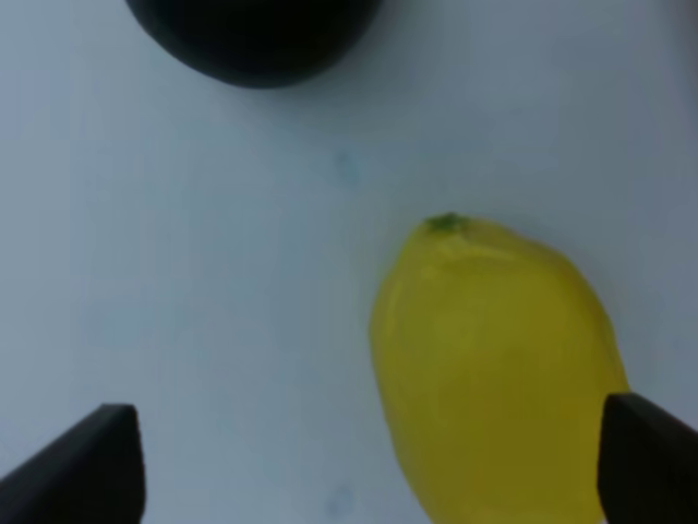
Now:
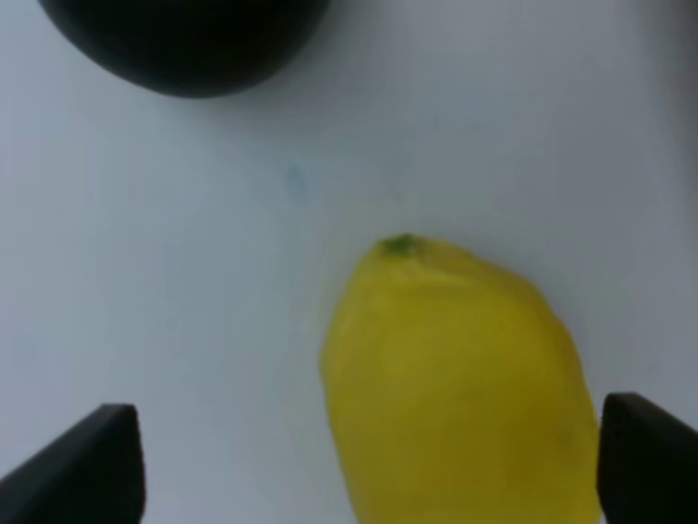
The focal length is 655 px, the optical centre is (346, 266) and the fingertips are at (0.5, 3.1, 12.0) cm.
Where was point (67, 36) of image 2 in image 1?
[148, 32]
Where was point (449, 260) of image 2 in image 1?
[491, 236]
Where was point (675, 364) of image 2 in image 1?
out of view
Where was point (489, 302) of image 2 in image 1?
[528, 274]
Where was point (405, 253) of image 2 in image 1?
[450, 230]
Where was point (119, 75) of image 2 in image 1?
[192, 67]
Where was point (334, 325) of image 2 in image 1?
[380, 300]
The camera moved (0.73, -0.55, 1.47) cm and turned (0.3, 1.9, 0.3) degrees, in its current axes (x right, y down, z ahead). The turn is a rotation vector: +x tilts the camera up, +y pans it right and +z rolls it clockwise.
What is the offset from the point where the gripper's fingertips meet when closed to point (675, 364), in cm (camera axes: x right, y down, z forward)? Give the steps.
In image 1: out of view, so can't triangulate
Depth by eye ≈ 20.7 cm
Right of the camera = (x - centre x) × depth / focal length = (675 - 346) × 20.7 / 655 = 10.4 cm
Down from the camera = (y - centre y) × depth / focal length = (364 - 266) × 20.7 / 655 = 3.1 cm
Offset = (right, down, depth) - fingertips = (10.4, 3.1, 20.7) - (0.5, 3.1, 12.0) = (9.9, 0.0, 8.7) cm
Between the fingers? no
